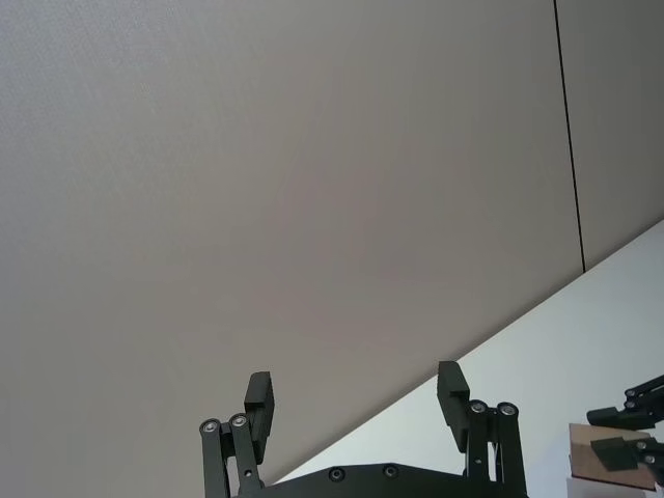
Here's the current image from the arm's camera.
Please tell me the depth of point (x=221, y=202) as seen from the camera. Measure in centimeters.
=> 31.2
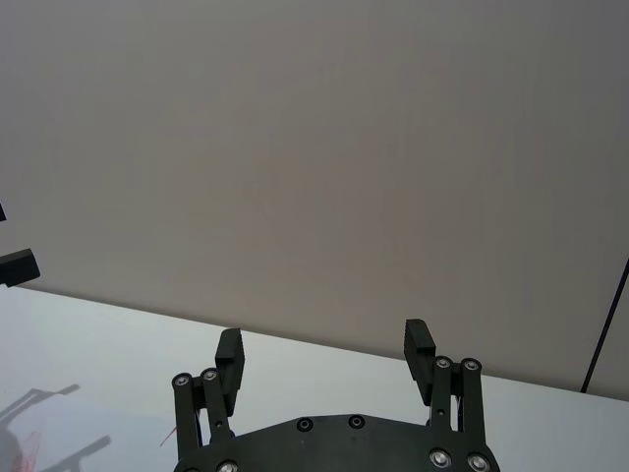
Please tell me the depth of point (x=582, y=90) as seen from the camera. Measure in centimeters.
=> 33.8
